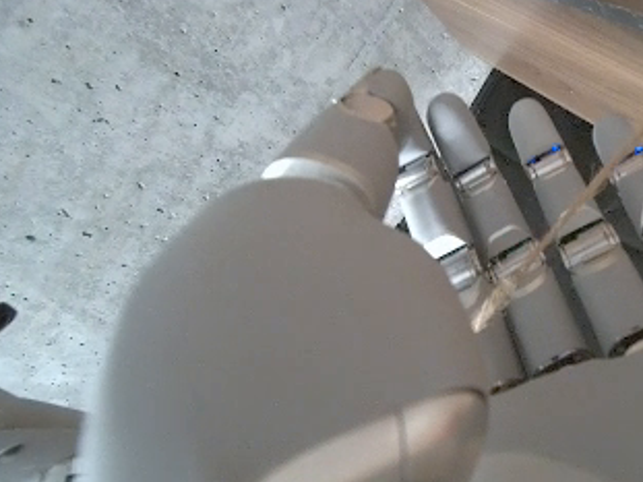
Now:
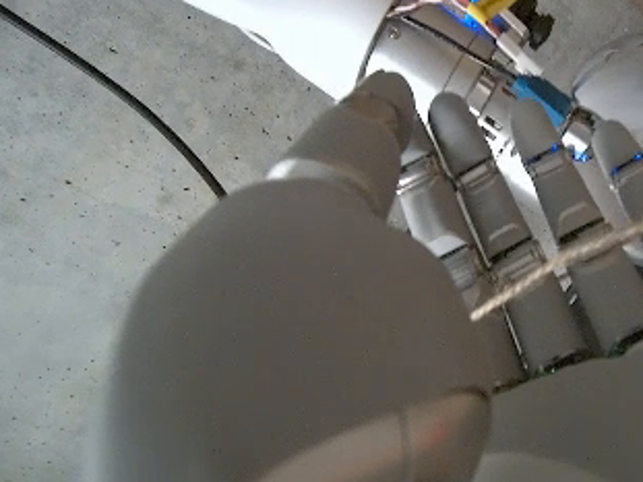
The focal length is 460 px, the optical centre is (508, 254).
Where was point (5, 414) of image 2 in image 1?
out of view
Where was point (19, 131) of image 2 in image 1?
out of view
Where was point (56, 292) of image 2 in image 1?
out of view
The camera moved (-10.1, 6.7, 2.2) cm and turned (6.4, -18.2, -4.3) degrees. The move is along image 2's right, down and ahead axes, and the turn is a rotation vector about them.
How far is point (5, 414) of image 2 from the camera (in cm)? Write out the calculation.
In image 1: out of view, so can't triangulate
Depth by eye ≈ 74.5 cm
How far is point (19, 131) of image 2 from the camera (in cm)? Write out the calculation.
In image 1: out of view, so can't triangulate
Depth by eye ≈ 59.2 cm
